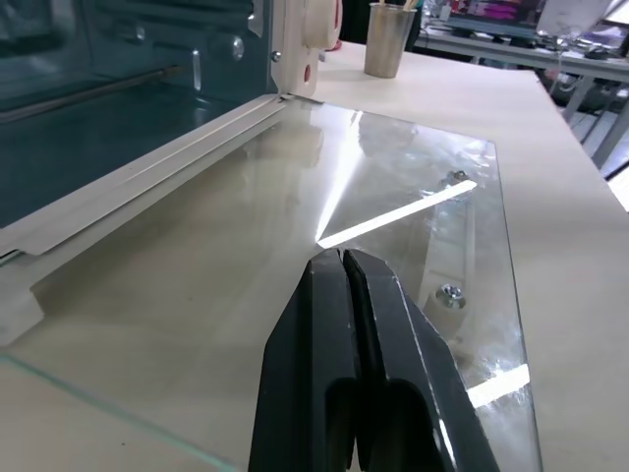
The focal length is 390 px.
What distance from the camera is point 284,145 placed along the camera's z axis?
292 millimetres

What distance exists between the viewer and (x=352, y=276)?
79 millimetres

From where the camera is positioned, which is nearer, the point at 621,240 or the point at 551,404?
the point at 551,404

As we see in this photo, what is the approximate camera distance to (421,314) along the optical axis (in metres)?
0.072

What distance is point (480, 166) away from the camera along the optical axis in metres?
0.318

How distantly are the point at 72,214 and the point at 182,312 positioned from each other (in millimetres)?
57

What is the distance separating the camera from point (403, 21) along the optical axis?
0.535 m

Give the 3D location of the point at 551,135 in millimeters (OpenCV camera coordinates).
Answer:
(276, -119, 445)

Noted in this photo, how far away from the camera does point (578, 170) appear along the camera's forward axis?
36.2 centimetres

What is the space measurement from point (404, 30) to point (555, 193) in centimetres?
35.8

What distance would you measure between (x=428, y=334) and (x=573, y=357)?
5.82 inches

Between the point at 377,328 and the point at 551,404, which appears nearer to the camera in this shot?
the point at 377,328

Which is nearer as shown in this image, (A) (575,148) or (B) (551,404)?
(B) (551,404)

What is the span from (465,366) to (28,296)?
0.165 m

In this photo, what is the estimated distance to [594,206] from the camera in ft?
1.015

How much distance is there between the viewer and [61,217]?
0.459ft

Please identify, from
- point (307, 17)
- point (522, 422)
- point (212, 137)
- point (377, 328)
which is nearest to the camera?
point (377, 328)

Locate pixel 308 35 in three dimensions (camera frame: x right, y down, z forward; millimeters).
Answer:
(-6, -170, 323)

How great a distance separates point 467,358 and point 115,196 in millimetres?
160

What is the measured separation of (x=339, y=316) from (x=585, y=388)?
5.94 inches

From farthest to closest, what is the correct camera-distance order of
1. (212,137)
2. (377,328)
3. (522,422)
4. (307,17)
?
(307,17) > (212,137) > (522,422) > (377,328)

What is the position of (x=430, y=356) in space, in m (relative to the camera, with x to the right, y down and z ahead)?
(0.019, 0.020, 0.063)

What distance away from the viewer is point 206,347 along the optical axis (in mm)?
153
